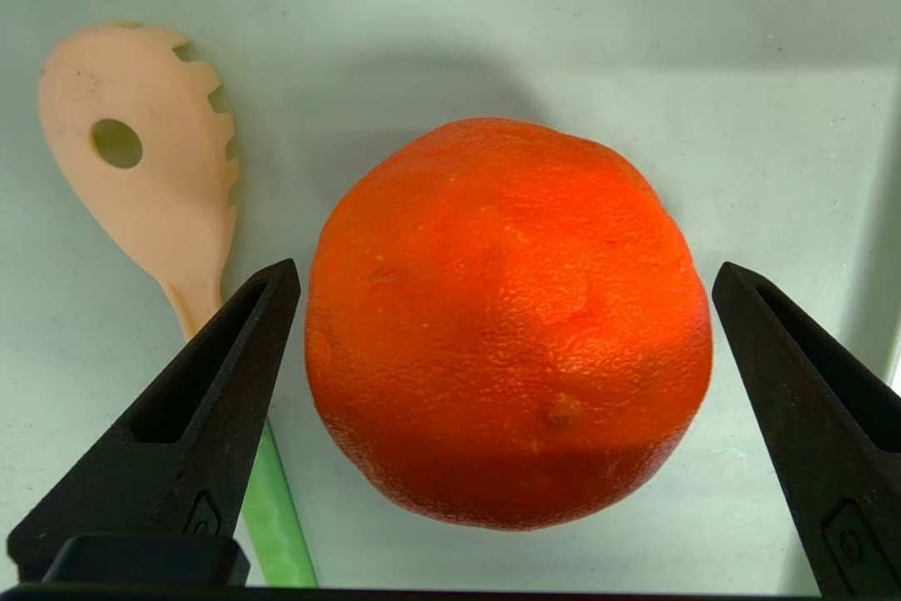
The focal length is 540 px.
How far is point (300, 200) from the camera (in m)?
0.135
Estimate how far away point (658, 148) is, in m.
0.135
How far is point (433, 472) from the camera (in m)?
0.083
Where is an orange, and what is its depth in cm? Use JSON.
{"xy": [510, 336], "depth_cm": 6.7}
